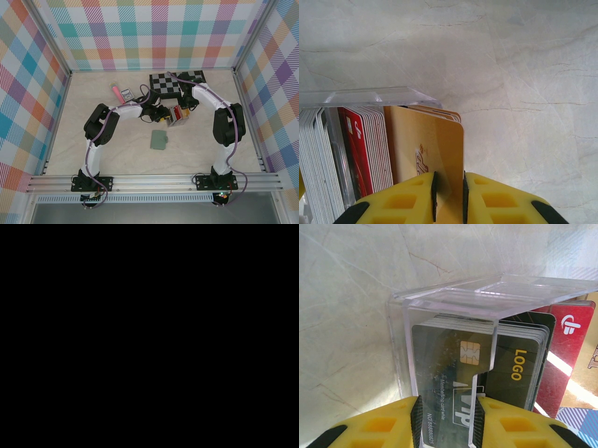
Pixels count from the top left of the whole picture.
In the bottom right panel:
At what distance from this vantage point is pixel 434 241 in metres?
0.089

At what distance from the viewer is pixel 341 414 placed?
8.4 centimetres

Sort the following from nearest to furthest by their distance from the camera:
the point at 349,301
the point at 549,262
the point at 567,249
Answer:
the point at 349,301 → the point at 549,262 → the point at 567,249

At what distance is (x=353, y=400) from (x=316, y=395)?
16 mm

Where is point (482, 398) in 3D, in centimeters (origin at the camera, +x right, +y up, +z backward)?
(1.7, -2.8, -8.4)

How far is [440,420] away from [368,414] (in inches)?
1.77

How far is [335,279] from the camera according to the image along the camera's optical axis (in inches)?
2.60

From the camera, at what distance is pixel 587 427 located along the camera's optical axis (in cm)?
51.4

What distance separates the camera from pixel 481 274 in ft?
0.396

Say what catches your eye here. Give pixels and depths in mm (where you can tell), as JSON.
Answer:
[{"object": "clear rack", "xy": [485, 294]}, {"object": "red card", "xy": [570, 345], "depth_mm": 95}]

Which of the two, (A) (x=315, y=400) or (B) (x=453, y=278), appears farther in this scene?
(B) (x=453, y=278)

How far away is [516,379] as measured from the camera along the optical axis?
0.079 meters

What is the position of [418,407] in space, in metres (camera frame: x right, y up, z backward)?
(-0.012, -0.031, -0.080)

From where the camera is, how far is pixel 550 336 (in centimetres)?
8.1

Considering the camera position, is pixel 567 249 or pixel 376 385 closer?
pixel 376 385

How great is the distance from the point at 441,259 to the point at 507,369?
6.3cm

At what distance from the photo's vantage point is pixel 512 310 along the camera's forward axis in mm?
76

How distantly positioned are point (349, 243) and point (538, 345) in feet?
0.260
